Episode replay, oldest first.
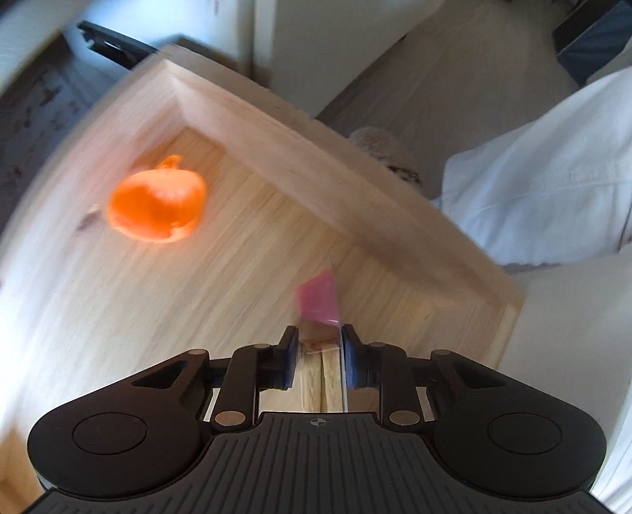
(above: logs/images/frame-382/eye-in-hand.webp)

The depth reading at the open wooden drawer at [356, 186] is 13.7 centimetres.
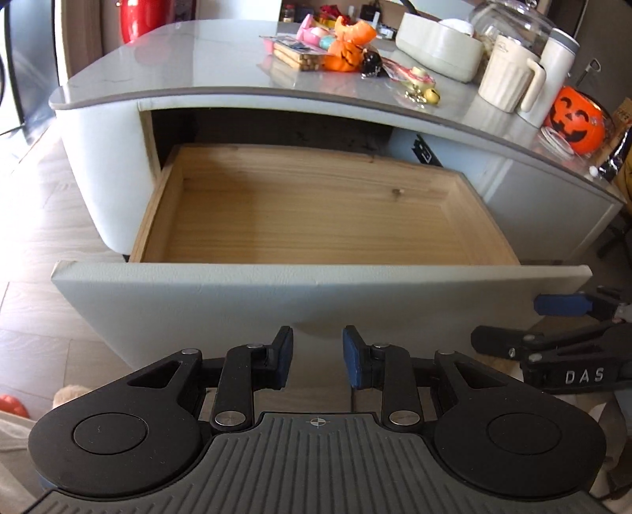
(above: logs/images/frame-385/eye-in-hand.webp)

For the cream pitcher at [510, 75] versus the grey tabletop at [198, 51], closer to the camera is the grey tabletop.
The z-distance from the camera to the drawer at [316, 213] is 37.1 centimetres.
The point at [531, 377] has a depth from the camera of 10.6 centimetres.
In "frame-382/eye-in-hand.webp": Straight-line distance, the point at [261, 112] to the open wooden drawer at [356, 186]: 5.9 centimetres.
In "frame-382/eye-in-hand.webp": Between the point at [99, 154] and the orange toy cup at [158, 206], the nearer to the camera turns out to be the point at [99, 154].
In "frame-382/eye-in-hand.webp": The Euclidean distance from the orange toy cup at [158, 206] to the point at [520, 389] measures 18.9 centimetres.
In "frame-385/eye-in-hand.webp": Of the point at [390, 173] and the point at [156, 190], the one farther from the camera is the point at [390, 173].
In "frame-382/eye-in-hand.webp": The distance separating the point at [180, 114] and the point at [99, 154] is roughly 6.2 centimetres.
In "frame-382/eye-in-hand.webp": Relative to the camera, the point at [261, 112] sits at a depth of 12.6 centimetres.
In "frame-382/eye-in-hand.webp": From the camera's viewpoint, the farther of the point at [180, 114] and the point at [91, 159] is the point at [180, 114].
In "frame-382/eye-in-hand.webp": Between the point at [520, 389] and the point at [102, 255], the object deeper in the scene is the point at [102, 255].
